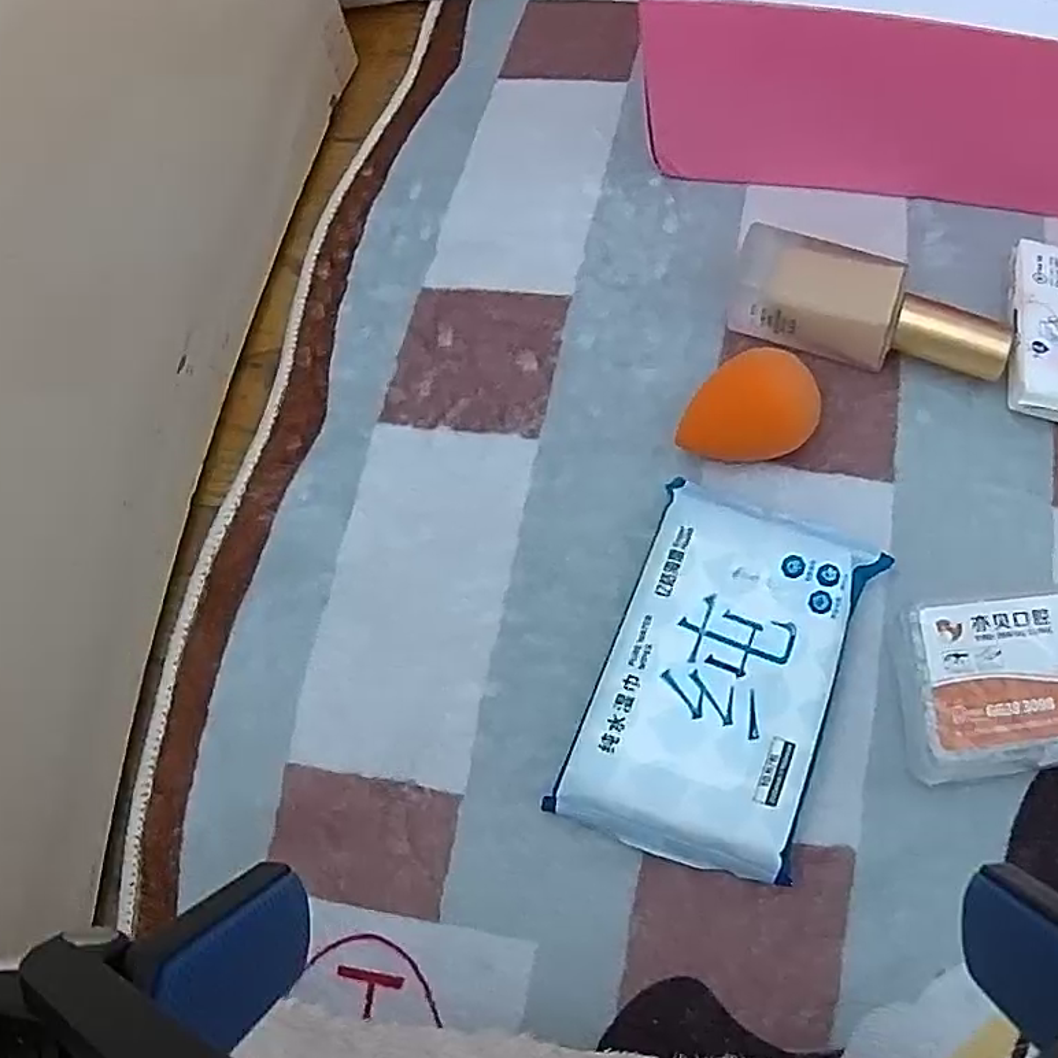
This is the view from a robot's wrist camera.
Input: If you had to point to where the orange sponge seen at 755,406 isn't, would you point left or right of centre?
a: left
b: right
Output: a
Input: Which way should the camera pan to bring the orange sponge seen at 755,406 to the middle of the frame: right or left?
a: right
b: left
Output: a
